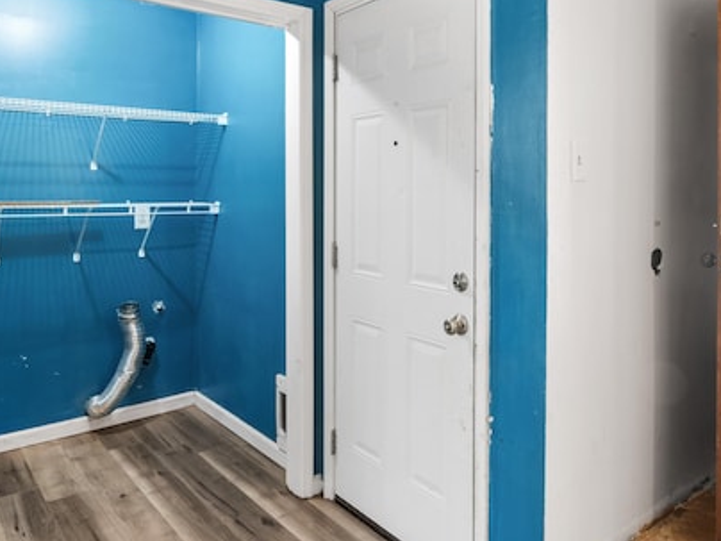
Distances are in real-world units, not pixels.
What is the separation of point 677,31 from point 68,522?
122 inches

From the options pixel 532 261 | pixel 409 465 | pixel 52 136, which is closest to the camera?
pixel 532 261

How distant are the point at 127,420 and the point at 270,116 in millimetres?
1953

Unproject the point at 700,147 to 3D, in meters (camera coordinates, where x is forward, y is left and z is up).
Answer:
(2.37, -1.39, 0.51)

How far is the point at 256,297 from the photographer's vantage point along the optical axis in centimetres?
314

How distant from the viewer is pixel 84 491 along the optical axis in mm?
2732

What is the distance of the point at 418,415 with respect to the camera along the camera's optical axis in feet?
7.15

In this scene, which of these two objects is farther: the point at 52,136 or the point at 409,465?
the point at 52,136

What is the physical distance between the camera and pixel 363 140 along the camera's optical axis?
2312 mm

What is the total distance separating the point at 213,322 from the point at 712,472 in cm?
264

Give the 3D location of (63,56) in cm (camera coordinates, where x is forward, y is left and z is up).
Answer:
(309, 161, 117)

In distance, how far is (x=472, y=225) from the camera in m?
1.91

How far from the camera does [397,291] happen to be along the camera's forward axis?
221 cm

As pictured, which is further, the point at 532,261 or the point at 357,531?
the point at 357,531

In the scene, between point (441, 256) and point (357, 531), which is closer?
point (441, 256)

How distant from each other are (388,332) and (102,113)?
2057 mm

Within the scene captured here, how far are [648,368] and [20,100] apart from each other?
123 inches

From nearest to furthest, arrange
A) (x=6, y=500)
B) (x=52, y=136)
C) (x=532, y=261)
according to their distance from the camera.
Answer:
1. (x=532, y=261)
2. (x=6, y=500)
3. (x=52, y=136)

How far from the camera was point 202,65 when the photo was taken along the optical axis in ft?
11.6

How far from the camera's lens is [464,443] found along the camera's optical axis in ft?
6.59

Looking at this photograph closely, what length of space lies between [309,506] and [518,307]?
1.38 metres

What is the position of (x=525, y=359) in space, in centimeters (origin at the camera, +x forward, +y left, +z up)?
(181, -50, -26)

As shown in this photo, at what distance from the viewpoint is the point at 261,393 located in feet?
10.3
